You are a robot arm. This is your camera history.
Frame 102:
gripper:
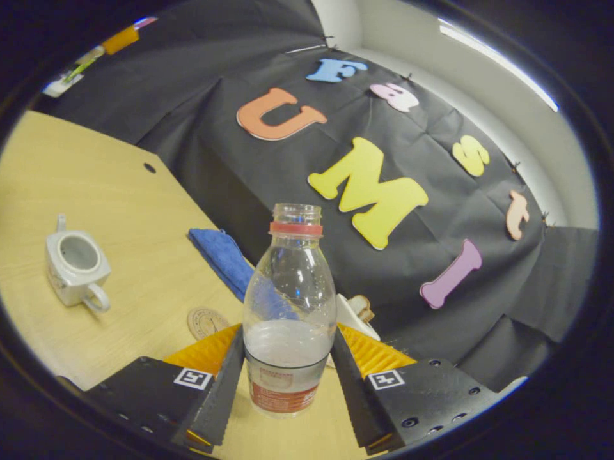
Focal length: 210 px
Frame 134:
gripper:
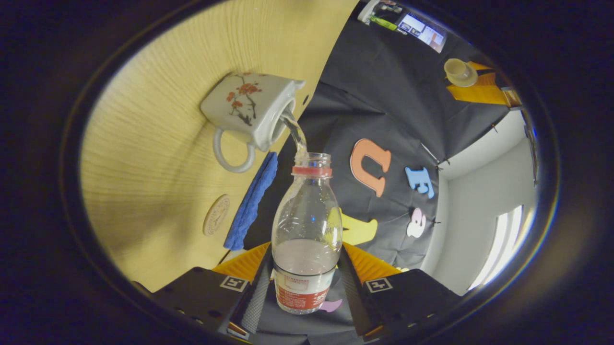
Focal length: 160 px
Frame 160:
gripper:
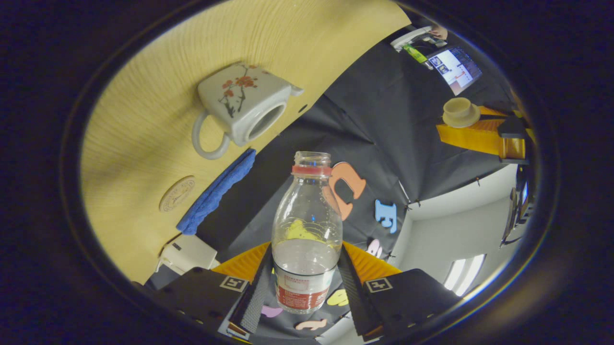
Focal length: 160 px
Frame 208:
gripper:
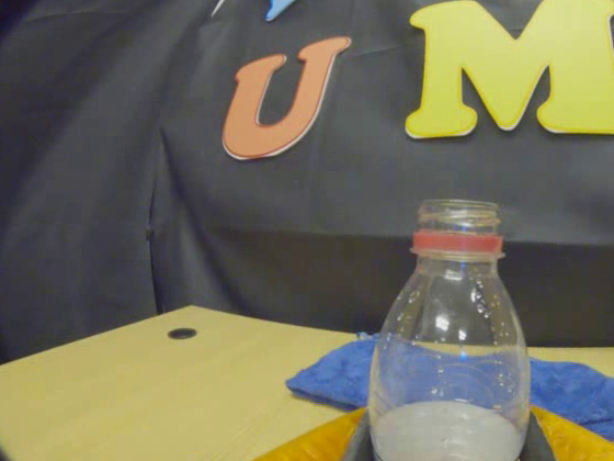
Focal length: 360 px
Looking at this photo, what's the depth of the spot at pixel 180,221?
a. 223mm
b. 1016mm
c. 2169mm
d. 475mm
b.
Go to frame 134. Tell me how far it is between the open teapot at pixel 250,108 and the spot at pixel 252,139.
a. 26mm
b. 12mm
a.
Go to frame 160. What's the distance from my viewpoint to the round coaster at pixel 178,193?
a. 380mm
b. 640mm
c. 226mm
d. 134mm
c.
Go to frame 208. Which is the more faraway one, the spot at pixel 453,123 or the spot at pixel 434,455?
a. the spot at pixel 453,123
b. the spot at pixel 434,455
a.
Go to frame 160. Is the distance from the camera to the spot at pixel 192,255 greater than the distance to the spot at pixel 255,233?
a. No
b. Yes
a.
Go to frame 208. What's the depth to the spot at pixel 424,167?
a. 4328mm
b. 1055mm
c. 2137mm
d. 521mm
d.
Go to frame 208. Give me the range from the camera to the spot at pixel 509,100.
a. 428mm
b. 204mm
a.
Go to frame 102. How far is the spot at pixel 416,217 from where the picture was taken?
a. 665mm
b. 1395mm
a.
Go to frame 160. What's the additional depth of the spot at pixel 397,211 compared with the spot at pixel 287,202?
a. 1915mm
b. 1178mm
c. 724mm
b.
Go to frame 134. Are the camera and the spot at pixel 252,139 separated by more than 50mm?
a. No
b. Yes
b.
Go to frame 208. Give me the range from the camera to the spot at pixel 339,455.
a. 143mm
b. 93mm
b.
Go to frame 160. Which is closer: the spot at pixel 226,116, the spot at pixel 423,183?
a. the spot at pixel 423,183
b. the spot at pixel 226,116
b.
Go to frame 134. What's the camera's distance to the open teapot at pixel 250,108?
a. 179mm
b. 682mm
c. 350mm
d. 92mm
d.
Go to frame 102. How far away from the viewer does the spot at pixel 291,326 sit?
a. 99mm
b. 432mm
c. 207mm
a.
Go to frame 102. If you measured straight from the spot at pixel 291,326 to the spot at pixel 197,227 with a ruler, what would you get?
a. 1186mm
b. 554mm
b.
